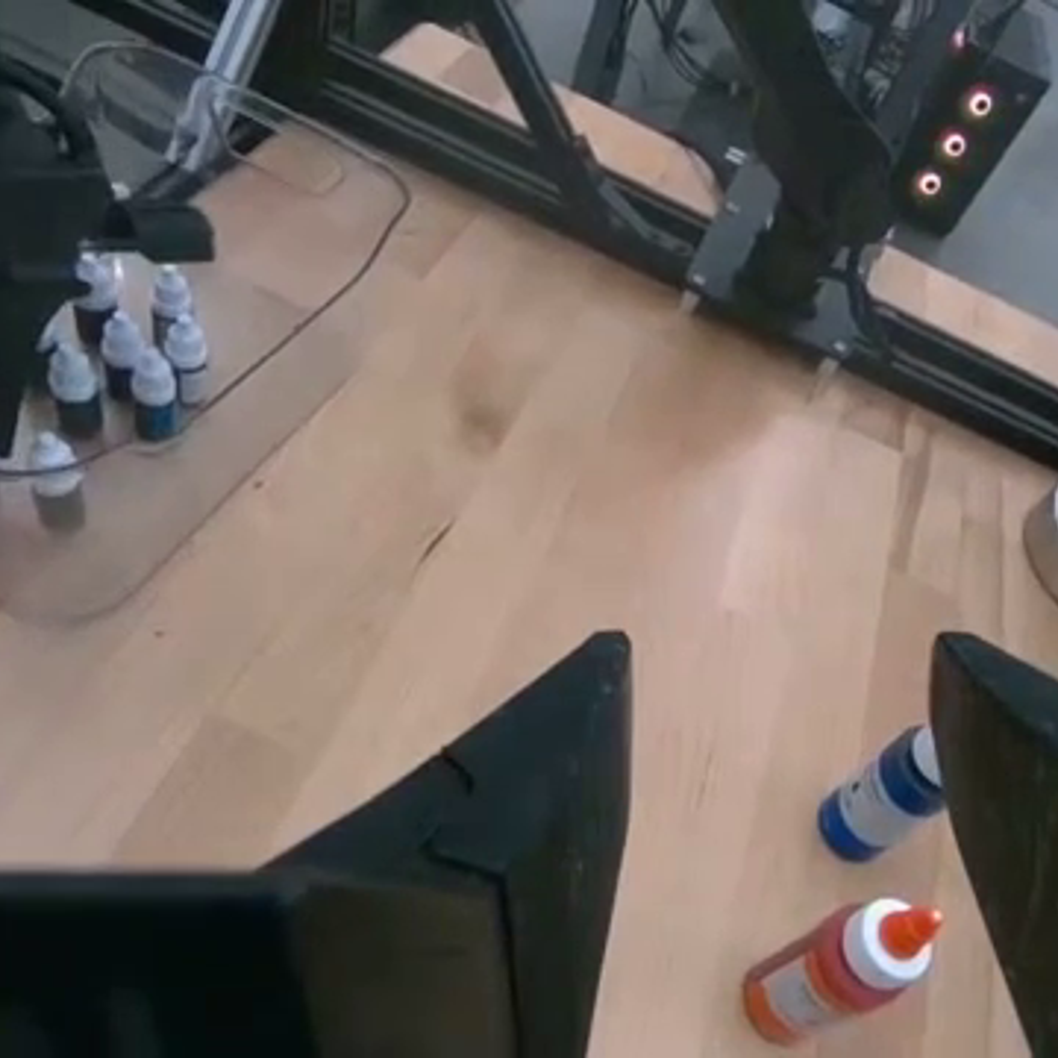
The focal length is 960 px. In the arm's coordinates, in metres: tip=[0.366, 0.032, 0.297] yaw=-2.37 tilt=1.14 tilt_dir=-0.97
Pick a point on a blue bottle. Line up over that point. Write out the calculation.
Blue bottle: at (889, 797)
Where the gripper would land: below the picture
Error right in the picture ≈ 0.175 m
Error up in the picture ≈ 0.133 m
Picture right, in the arm's axes = (cos(yaw), sin(yaw)) = (cos(-2.37), sin(-2.37)) = (-0.717, -0.697)
Picture up, in the arm's axes = (-sin(yaw), cos(yaw)) = (0.697, -0.717)
Move = error right × picture right + error up × picture up = 0.175 × (-0.717, -0.697) + 0.133 × (0.697, -0.717) = (-0.033, -0.217) m
New position = tip + move = (0.366, 0.032) + (-0.033, -0.217) = (0.333, -0.185) m
Distance to move = √((-0.033)² + (-0.217)²) = 0.219 m
Lined up already (within 0.02 m)? 0.219 ≥ 0.02, so no
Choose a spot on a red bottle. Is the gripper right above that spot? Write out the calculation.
Red bottle: at (847, 968)
Where the gripper would land: below the picture
Error right in the picture ≈ 0.136 m
Error up in the picture ≈ 0.052 m
Picture right, in the arm's axes = (cos(yaw), sin(yaw)) = (cos(-2.37), sin(-2.37)) = (-0.717, -0.697)
Picture up, in the arm's axes = (-sin(yaw), cos(yaw)) = (0.697, -0.717)
Move = error right × picture right + error up × picture up = 0.136 × (-0.717, -0.697) + 0.052 × (0.697, -0.717) = (-0.061, -0.132) m
New position = tip + move = (0.366, 0.032) + (-0.061, -0.132) = (0.305, -0.100) m
Distance to move = √((-0.061)² + (-0.132)²) = 0.145 m
Lined up (within 0.02 m)? 0.145 ≥ 0.02, so no
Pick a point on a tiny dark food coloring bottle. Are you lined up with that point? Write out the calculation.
Tiny dark food coloring bottle: at (51, 456)
Where the gripper would land: below the picture
Error right in the picture ≈ -0.191 m
Error up in the picture ≈ 0.226 m
Picture right, in the arm's axes = (cos(yaw), sin(yaw)) = (cos(-2.37), sin(-2.37)) = (-0.717, -0.697)
Picture up, in the arm's axes = (-sin(yaw), cos(yaw)) = (0.697, -0.717)
Move = error right × picture right + error up × picture up = -0.191 × (-0.717, -0.697) + 0.226 × (0.697, -0.717) = (0.294, -0.029) m
New position = tip + move = (0.366, 0.032) + (0.294, -0.029) = (0.660, 0.003) m
Distance to move = √(0.294² + (-0.029)²) = 0.295 m
Lined up (within 0.02 m)? 0.295 ≥ 0.02, so no
